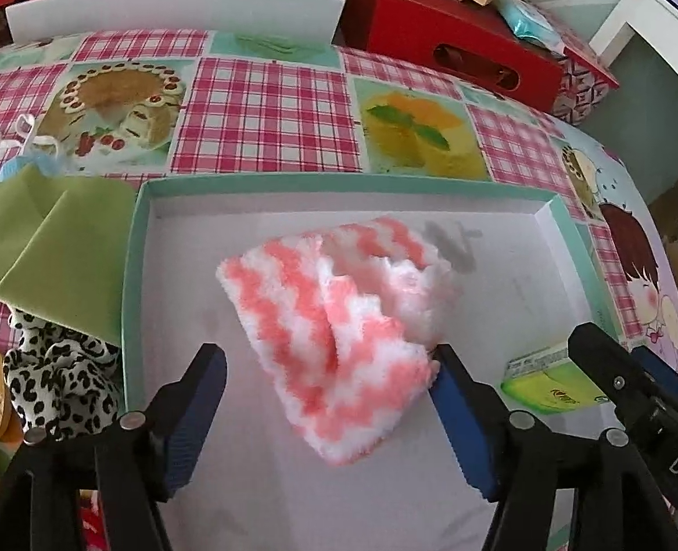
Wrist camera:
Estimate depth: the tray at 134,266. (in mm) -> 136 mm
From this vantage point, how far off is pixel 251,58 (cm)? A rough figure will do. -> 25 cm
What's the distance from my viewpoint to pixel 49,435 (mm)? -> 83 mm
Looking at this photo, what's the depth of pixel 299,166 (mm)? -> 217 mm
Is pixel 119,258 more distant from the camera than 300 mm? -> nope
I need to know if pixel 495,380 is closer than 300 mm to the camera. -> yep
